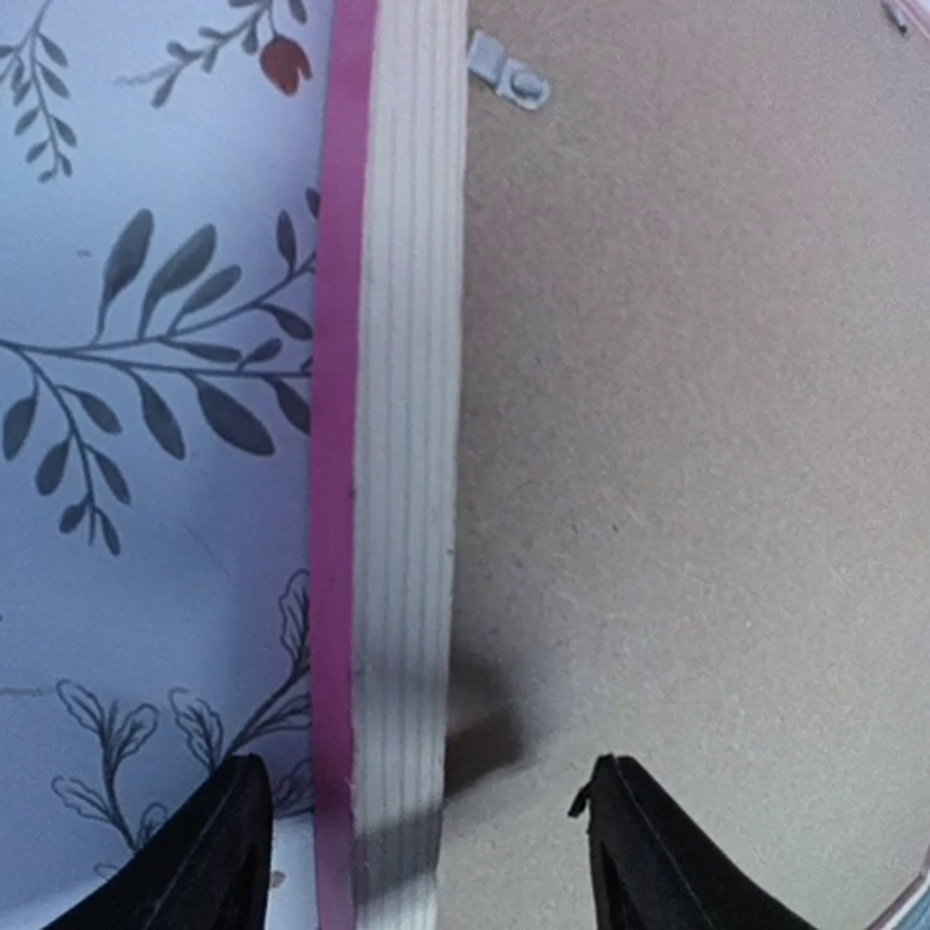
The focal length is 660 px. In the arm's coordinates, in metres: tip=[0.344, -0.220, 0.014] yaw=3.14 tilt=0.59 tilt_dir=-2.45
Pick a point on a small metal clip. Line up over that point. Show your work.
Small metal clip: pixel (508, 76)
Going straight down, the gripper lands at: (410, 769)
Error right in the picture ≈ 0.022 m
Error up in the picture ≈ 0.119 m
Picture right, in the arm's axes = (cos(yaw), sin(yaw)) = (cos(3.14), sin(3.14)) = (-1.000, 0.002)
Picture up, in the arm's axes = (-sin(yaw), cos(yaw)) = (-0.002, -1.000)
Move = error right × picture right + error up × picture up = 0.022 × (-1.000, 0.002) + 0.119 × (-0.002, -1.000) = (-0.022, -0.119) m
Goal = tip + move = (0.344, -0.220) + (-0.022, -0.119) = (0.322, -0.339) m
Length of the move = √((-0.022)² + (-0.119)²) = 0.121 m
Already lined up (within 0.02 m)? 0.121 ≥ 0.02, so no
